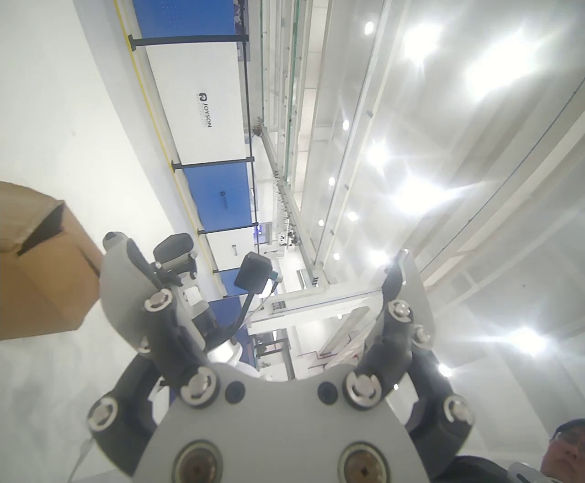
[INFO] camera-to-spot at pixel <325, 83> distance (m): 5.08
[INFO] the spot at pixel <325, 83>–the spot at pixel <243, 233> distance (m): 4.05
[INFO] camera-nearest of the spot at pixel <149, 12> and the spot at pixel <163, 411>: spot at pixel <163, 411>
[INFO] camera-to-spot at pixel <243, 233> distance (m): 4.53
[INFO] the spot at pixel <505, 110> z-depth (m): 3.72
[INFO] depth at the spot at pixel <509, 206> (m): 4.39
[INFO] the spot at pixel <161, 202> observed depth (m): 2.65
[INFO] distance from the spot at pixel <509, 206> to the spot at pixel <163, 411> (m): 6.52
